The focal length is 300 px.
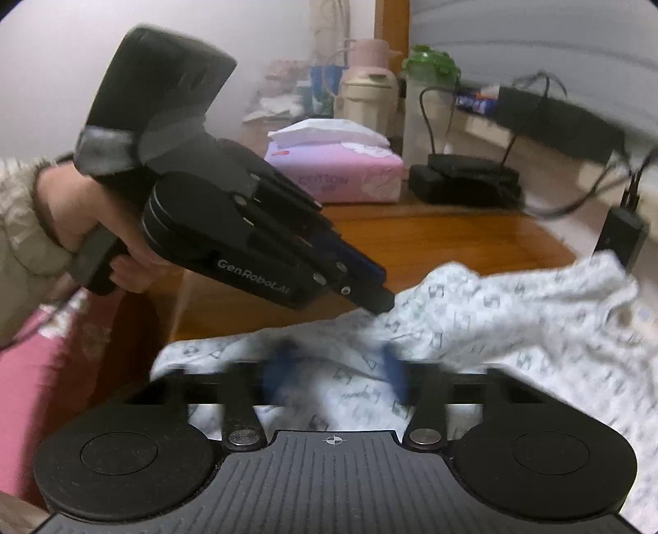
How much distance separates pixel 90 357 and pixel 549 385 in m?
1.00

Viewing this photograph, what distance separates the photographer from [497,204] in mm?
382

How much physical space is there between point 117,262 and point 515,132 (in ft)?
1.39

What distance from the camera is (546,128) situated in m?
0.25

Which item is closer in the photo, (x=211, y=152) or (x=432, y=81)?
(x=211, y=152)

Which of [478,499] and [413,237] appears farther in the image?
[413,237]

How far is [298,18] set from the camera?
1.19 meters

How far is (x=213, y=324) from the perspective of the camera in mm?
209

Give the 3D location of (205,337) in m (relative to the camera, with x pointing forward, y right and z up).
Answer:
(0.199, -0.090, -0.045)

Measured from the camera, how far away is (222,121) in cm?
147.7

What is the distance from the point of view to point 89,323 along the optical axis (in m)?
0.71

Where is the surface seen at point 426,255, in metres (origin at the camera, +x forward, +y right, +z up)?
(0.285, 0.088, 0.017)

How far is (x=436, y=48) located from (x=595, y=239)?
66.2cm

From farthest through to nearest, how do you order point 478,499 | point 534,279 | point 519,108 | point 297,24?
point 297,24
point 519,108
point 534,279
point 478,499

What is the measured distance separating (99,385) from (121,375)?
0.16 m

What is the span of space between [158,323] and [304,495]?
58.32 inches

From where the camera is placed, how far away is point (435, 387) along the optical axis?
0.08 meters

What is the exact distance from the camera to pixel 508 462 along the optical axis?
4.3 centimetres

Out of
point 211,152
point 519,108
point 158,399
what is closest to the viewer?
point 158,399

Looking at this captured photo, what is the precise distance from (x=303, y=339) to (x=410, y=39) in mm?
987

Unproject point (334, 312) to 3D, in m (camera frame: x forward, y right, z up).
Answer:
(0.219, 0.000, -0.028)

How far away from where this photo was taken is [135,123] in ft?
0.33

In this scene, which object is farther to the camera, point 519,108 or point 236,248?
point 519,108
